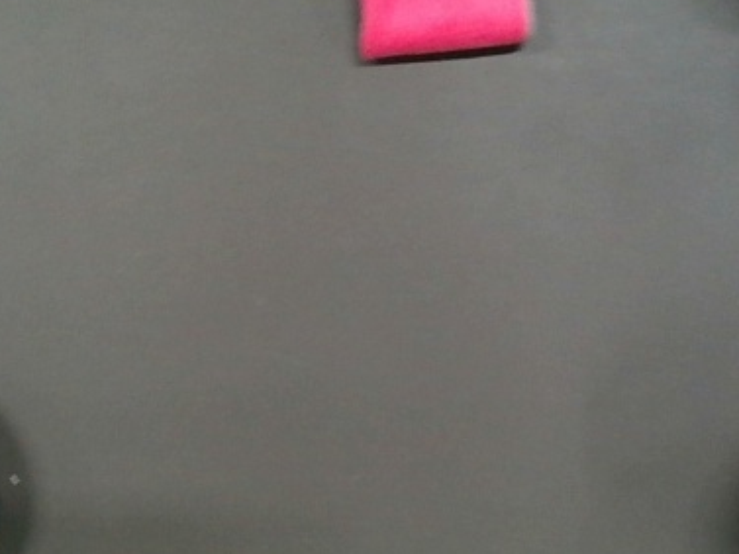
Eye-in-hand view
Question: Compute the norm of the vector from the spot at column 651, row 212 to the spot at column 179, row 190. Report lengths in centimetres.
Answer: approximately 35.8 cm

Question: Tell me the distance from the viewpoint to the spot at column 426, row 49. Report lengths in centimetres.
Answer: approximately 56.2 cm

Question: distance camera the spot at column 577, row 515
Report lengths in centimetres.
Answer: approximately 60.2 cm

